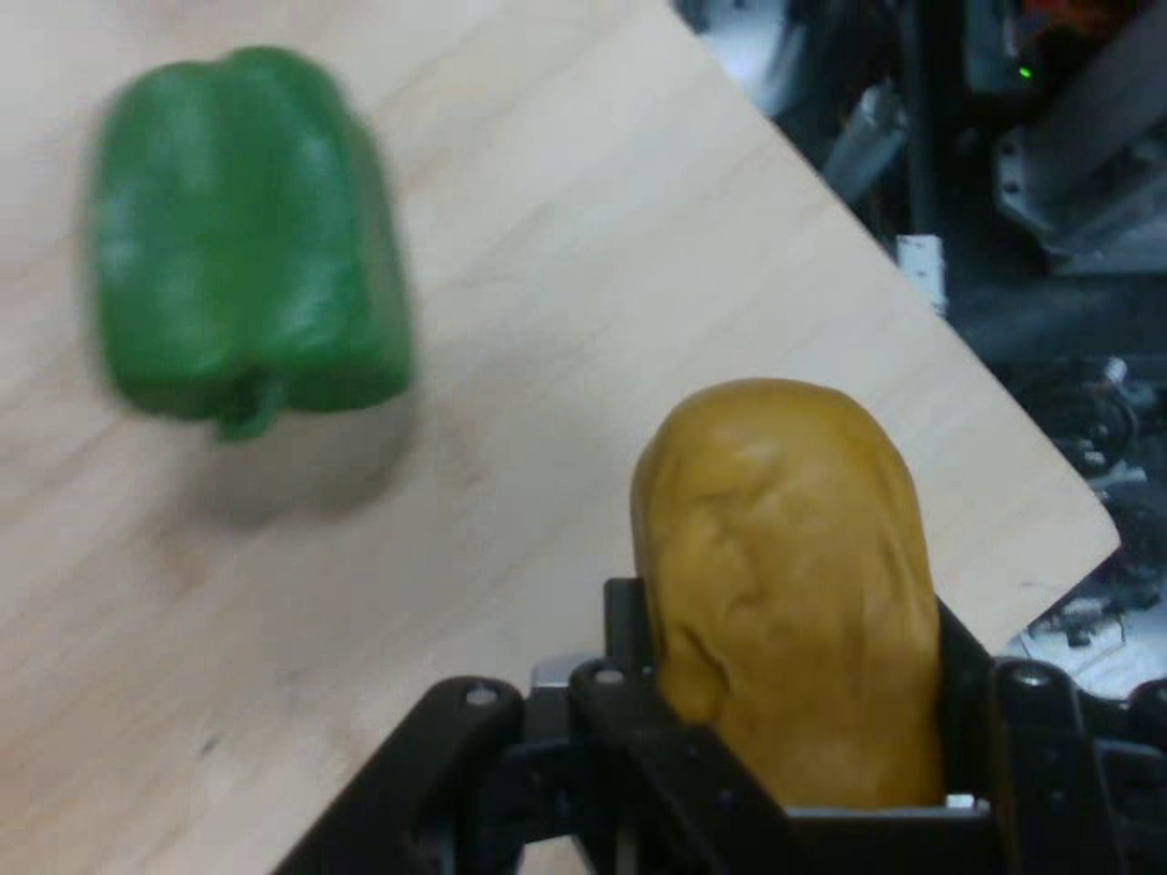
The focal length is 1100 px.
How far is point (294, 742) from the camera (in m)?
0.282
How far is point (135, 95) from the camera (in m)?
0.236
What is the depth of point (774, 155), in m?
0.294
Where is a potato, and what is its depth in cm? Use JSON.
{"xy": [788, 584], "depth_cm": 15.2}
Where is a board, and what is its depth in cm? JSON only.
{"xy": [546, 363], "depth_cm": 28.9}
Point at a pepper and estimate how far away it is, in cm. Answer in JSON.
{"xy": [247, 239], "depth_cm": 22.8}
